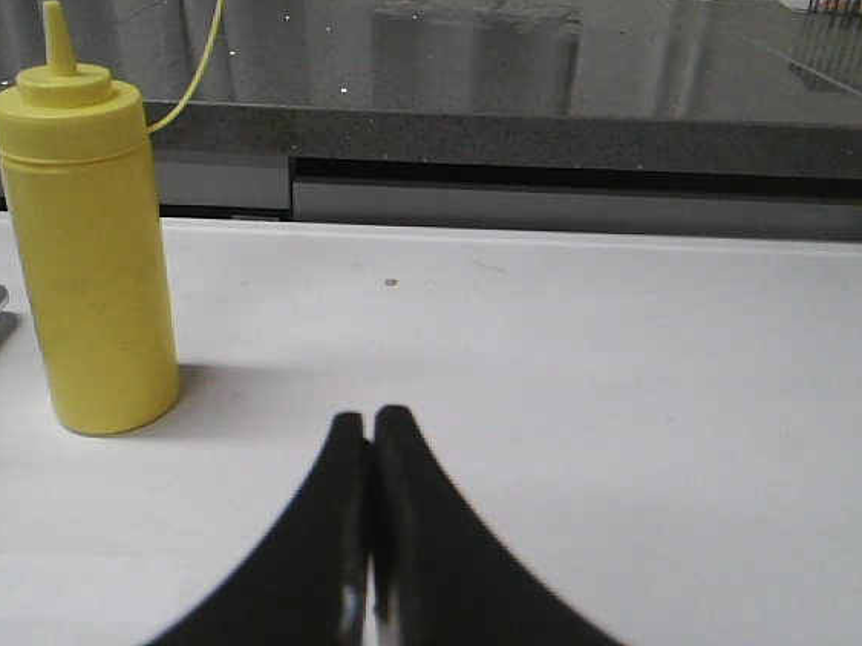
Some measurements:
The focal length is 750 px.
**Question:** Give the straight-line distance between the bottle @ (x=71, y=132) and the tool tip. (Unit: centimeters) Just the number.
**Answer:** 23.6

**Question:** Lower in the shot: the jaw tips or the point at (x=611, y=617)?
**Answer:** the point at (x=611, y=617)

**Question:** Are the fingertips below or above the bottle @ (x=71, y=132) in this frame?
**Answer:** below

